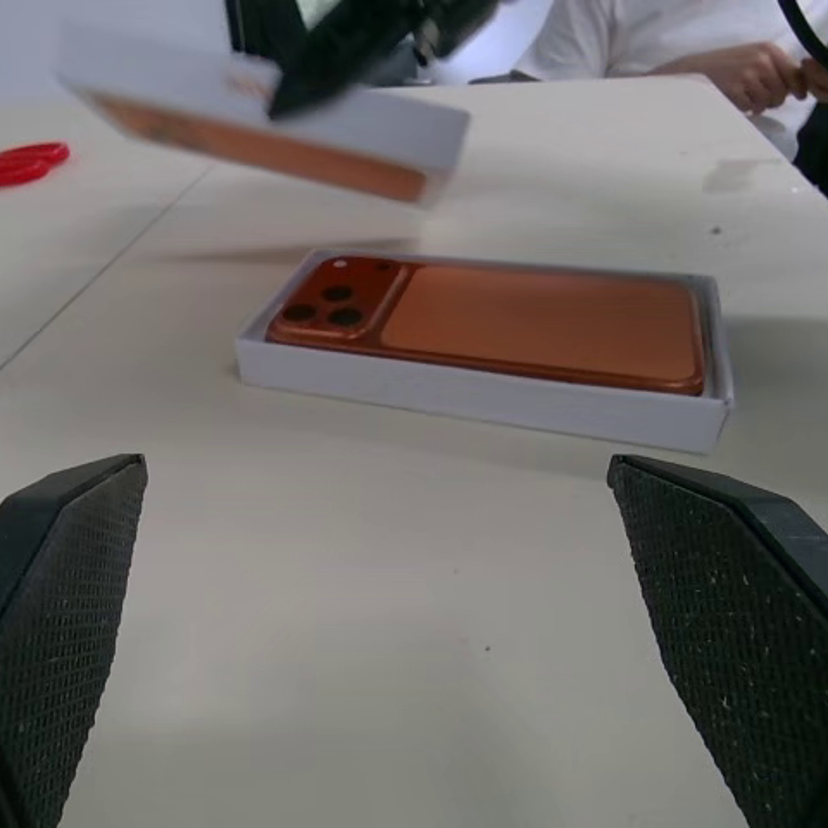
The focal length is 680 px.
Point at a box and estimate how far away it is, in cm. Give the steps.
Position in the image: (387, 145)
Edges: (58, 64), (455, 163)
Size in pixels = √((455 - 58)² + (163 - 64)²) = 409 px
True size ≈ 18.2 cm
Depth = focal length · true size / size in pixels = 680 · 18.2 / 409 = 30.3 cm
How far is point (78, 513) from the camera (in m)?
0.078
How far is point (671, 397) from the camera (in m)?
0.222
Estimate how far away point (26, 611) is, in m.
0.064
